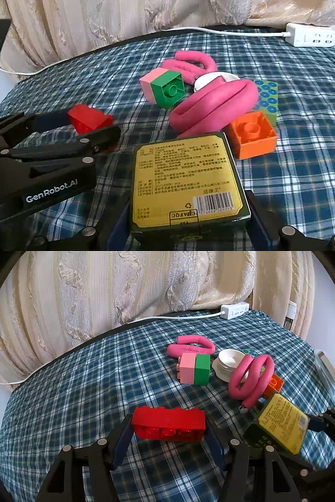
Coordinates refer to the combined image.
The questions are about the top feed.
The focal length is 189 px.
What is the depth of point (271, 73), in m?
0.23
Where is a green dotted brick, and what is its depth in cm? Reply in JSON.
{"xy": [267, 99], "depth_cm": 17.3}
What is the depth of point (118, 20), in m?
0.38
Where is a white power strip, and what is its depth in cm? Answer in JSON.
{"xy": [317, 37], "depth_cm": 27.6}
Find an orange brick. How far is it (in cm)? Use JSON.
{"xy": [253, 135], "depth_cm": 13.9}
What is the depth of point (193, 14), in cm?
36.9
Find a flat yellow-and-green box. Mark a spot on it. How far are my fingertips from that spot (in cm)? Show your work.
Where the fingertips would meet: pixel (192, 196), depth ≈ 12.9 cm
Flat yellow-and-green box: pixel (186, 173), depth ≈ 10.8 cm
Forward = object depth − fingertip depth = 10.8 − 12.9 = -2.1 cm
Right of the fingertips ≈ -0.4 cm
Down from the fingertips ≈ -2.0 cm
Straight-line distance = √(forward² + right² + down²) = √((-2.1)² + (-0.4)² + (-2.0)²) = 2.9 cm
